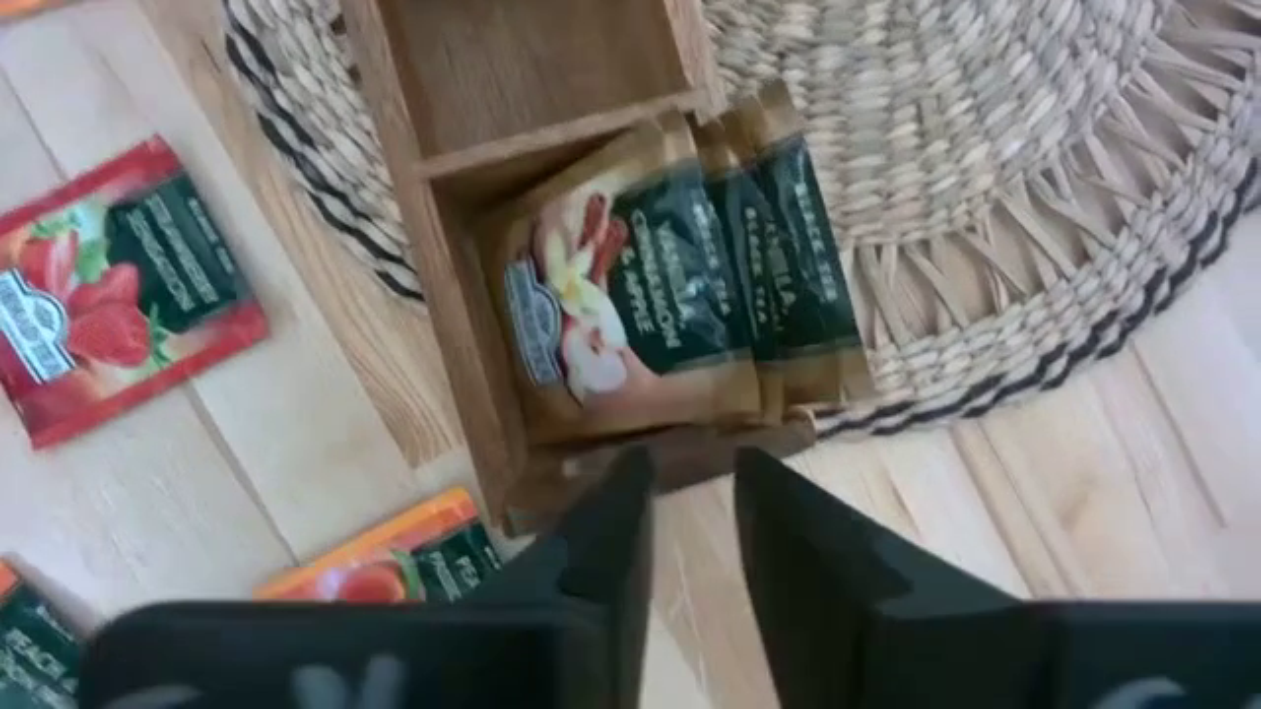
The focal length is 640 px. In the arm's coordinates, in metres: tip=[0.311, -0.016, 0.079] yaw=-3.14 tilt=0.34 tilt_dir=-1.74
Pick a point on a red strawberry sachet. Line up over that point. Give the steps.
Red strawberry sachet: at (129, 306)
Spot straight below the gripper: (677, 447)
Gap right in the picture ≈ -0.154 m
Gap up in the picture ≈ 0.032 m
Picture right, in the arm's axes = (cos(yaw), sin(yaw)) = (cos(-3.14), sin(-3.14)) = (-1.000, -0.002)
Picture up, in the arm's axes = (-sin(yaw), cos(yaw)) = (0.002, -1.000)
Move = gap right * picture right + gap up * picture up = -0.154 * (-1.000, -0.002) + 0.032 * (0.002, -1.000) = (0.154, -0.032) m
Goal = tip + move = (0.311, -0.016) + (0.154, -0.032) = (0.465, -0.048) m
Length of the move = sqrt(0.154^2 + (-0.032)^2) = 0.157 m
Lined up to begin with (within 0.02 m)? 0.157 >= 0.02, so no
